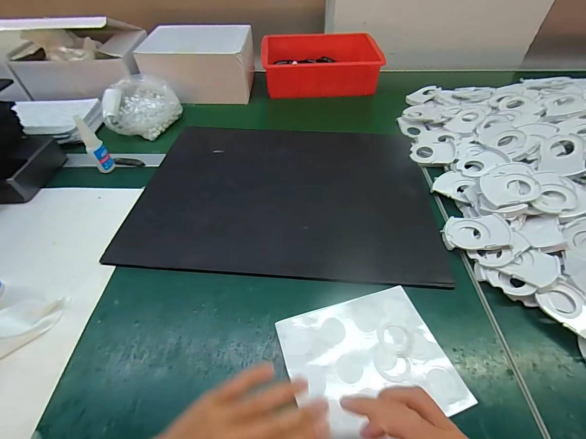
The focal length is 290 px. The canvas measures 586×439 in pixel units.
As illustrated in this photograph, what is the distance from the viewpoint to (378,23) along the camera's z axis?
3.391 feet

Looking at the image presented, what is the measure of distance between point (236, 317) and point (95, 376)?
16.0 cm

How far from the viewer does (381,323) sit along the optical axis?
0.352 m

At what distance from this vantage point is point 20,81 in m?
0.666

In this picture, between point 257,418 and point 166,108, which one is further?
point 166,108

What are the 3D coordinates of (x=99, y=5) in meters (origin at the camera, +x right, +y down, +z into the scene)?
(-0.971, -1.074, 1.472)

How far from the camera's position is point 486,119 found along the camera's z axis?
22.41 inches

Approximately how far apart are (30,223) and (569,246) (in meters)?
0.785

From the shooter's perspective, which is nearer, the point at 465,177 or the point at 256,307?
the point at 256,307

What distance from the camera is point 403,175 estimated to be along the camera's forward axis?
52.7cm

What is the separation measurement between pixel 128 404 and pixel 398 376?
11.21 inches

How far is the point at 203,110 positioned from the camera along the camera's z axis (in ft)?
2.397

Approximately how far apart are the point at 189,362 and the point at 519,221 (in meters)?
0.483

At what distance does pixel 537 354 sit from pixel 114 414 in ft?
1.509

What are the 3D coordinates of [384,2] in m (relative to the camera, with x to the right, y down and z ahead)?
(0.310, -0.734, 0.991)

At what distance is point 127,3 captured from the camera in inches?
59.36

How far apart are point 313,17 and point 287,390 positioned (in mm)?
2054

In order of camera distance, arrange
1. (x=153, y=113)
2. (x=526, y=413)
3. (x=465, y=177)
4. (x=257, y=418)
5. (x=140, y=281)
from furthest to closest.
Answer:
1. (x=153, y=113)
2. (x=465, y=177)
3. (x=140, y=281)
4. (x=526, y=413)
5. (x=257, y=418)

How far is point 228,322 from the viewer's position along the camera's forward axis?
359 millimetres

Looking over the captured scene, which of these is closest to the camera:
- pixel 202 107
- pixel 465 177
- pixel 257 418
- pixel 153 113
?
pixel 257 418

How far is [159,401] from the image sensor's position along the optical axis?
0.302 m

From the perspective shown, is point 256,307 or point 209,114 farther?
point 209,114

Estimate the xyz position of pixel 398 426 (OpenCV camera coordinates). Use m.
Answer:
(0.073, 0.143, 0.202)
